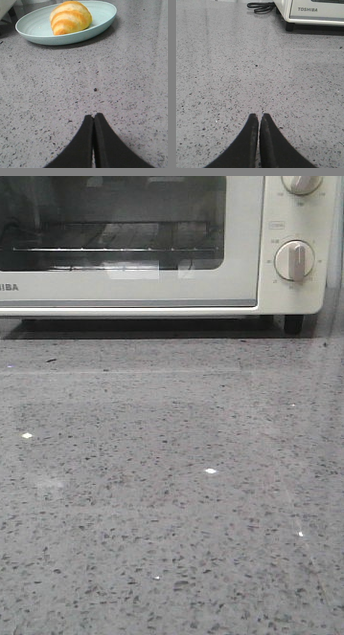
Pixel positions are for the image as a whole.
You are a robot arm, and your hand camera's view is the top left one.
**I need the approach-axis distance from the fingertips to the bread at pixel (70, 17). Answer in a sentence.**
Measured along the approach axis, the fingertips are short of the bread at pixel (70, 17) by 236 millimetres.

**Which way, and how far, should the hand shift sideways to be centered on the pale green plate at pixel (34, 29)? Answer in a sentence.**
Relative to the jaws, the side-to-side position of the pale green plate at pixel (34, 29) is 127 millimetres left.

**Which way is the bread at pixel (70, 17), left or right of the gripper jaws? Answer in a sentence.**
In this image, the bread at pixel (70, 17) sits on the gripper's left.

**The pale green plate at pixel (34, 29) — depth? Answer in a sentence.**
The distance from the camera to the pale green plate at pixel (34, 29) is 374 millimetres.

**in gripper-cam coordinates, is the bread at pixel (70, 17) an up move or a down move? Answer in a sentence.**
The gripper, to aim squarely at the bread at pixel (70, 17), must move in the image up.

